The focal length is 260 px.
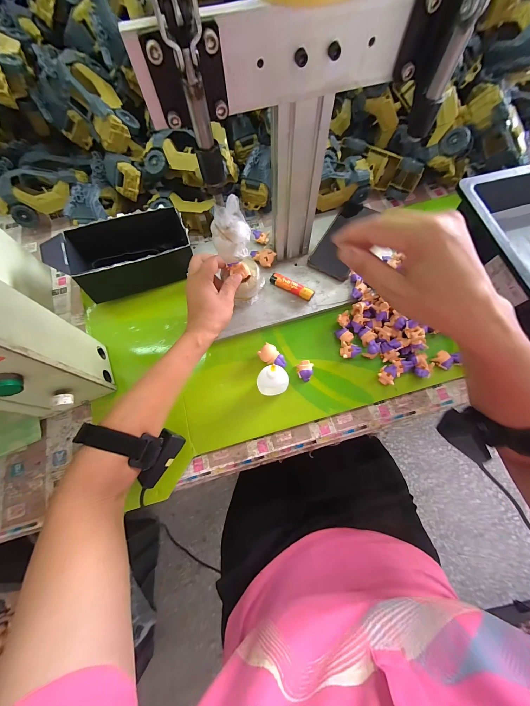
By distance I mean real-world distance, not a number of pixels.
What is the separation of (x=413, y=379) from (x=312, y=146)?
0.349m

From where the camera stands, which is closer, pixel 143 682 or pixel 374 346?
pixel 374 346

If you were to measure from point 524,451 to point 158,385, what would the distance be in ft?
1.257

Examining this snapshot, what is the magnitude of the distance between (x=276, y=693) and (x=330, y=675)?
3.9 centimetres

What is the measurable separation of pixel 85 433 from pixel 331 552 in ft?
1.102

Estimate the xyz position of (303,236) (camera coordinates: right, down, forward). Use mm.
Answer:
(65, -198, 438)

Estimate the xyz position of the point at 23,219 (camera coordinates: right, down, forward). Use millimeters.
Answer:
(-464, -257, 494)

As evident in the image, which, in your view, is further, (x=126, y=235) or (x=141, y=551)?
(x=141, y=551)

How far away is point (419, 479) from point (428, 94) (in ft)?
3.560

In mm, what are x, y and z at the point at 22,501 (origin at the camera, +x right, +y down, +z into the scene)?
(-341, 209, 362)

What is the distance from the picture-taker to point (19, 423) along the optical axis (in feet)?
1.261

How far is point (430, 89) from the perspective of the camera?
24.1 cm

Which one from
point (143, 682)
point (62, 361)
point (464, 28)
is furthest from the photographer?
point (143, 682)

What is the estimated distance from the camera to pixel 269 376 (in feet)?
1.114

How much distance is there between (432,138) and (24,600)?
78.1 cm

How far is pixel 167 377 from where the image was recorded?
0.307m

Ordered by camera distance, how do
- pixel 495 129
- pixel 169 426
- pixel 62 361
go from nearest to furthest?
1. pixel 62 361
2. pixel 169 426
3. pixel 495 129

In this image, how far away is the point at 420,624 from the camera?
20.6 cm

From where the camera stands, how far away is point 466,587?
0.822 meters

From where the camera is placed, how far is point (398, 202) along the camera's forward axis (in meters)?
0.528

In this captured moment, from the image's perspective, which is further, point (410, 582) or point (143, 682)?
point (143, 682)

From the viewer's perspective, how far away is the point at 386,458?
0.468 metres

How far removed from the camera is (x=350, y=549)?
13.32 inches
